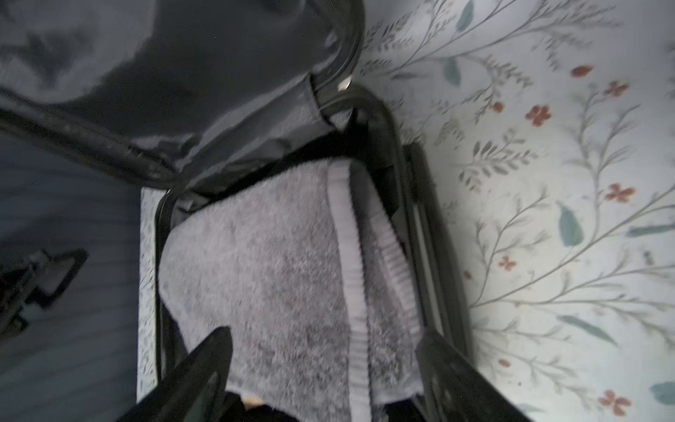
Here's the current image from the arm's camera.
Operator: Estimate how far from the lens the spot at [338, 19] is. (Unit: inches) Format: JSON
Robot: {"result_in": 7.3}
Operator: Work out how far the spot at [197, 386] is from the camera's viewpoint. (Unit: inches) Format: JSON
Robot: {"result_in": 2.6}
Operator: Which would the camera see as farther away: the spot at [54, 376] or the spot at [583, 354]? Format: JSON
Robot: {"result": "spot at [54, 376]"}
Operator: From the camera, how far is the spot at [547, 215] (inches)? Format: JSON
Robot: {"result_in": 7.8}
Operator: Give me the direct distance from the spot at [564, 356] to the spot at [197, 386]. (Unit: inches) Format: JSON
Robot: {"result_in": 10.2}
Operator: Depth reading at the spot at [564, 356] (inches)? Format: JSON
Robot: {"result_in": 7.2}
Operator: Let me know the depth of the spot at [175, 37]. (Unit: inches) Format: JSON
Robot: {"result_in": 7.9}
